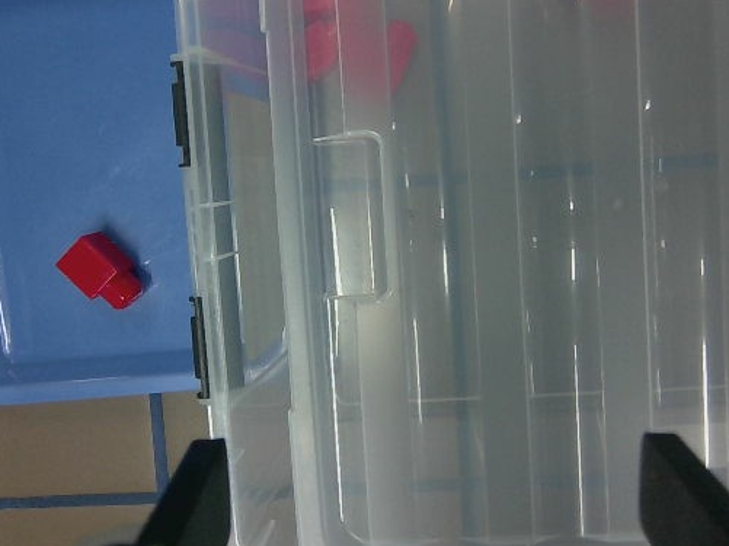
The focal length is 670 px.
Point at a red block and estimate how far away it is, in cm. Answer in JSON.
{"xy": [101, 270], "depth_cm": 48.5}
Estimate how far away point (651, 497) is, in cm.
14.1
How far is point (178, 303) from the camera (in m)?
0.52
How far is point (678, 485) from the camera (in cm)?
12.6
